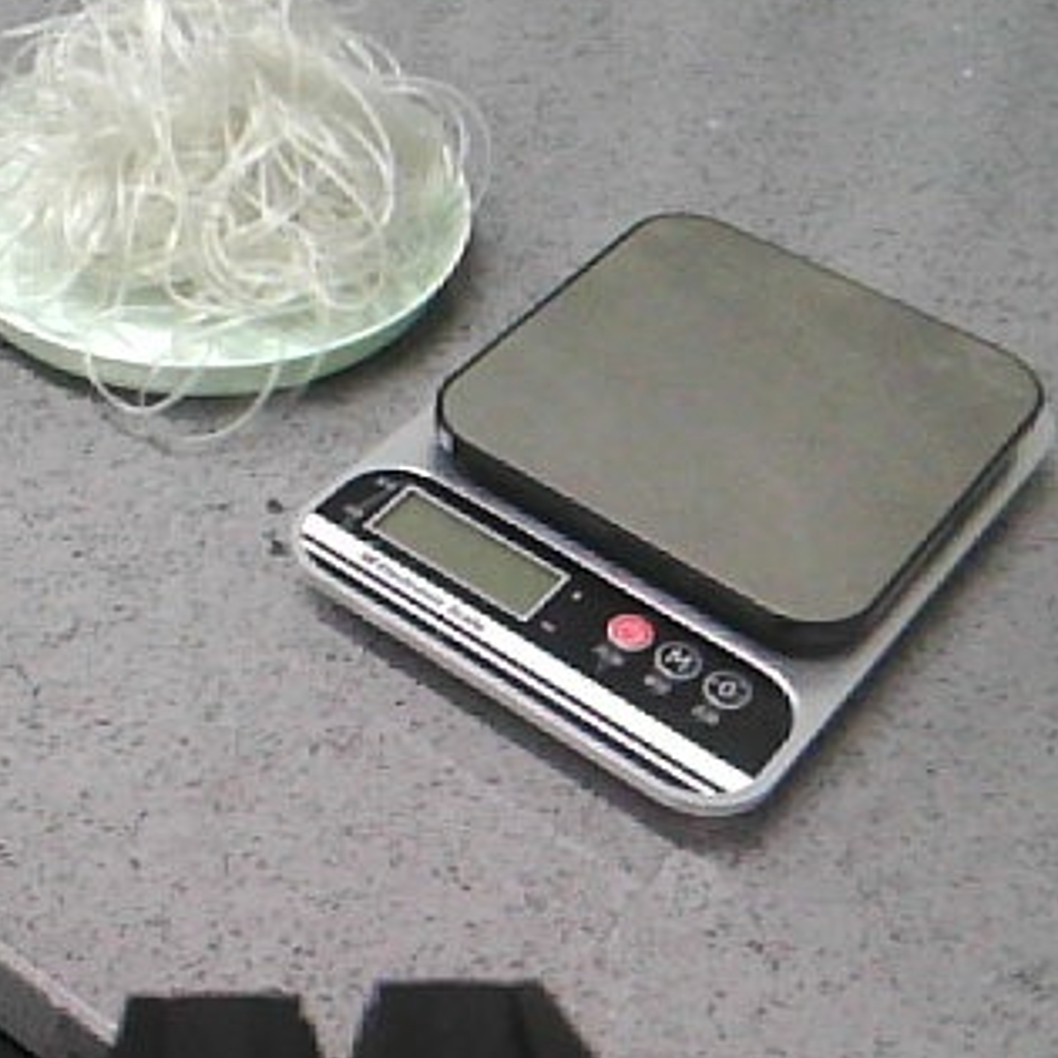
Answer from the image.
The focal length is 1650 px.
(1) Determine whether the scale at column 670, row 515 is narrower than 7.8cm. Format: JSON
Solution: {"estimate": false}
